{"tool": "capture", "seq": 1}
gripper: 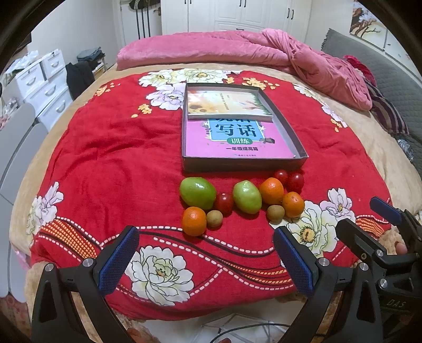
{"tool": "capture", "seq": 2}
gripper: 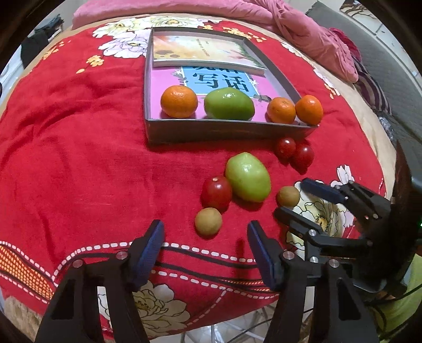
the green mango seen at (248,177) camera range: 5.5 inches
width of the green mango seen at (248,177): 1.5 inches
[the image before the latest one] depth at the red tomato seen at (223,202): 8.9 inches
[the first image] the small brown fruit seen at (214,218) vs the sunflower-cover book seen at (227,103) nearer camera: the small brown fruit
